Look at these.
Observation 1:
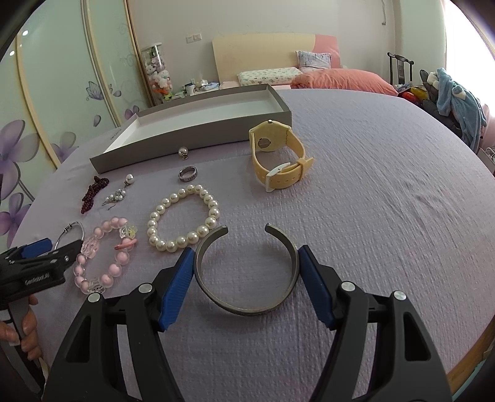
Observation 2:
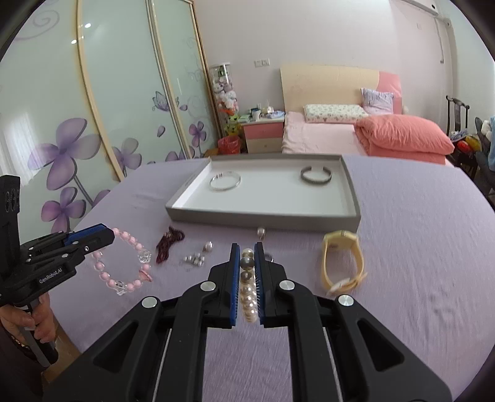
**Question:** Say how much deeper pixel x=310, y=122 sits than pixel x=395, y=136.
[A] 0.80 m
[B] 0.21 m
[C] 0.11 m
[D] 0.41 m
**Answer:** A

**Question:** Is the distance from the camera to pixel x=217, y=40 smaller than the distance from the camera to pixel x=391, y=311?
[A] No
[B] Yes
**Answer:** A

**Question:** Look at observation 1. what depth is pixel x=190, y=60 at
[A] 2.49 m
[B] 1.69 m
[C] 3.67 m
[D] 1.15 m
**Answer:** B

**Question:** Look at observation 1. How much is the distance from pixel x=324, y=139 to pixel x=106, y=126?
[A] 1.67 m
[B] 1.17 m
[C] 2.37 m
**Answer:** A

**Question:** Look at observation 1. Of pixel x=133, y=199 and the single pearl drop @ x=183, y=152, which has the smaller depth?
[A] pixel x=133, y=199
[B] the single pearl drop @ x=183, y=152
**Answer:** A

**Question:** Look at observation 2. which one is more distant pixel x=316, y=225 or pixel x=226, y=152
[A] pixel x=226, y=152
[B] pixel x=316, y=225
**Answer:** A

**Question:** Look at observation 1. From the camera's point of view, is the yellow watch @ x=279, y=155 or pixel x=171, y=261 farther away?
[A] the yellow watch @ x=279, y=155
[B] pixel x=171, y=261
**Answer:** A

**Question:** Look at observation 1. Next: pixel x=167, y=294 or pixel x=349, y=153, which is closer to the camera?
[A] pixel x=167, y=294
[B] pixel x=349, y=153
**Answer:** A

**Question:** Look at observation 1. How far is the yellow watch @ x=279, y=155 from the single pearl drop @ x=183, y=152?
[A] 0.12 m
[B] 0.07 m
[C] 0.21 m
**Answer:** A

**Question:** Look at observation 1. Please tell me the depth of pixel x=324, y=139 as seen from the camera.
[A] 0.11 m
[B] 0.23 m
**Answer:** B

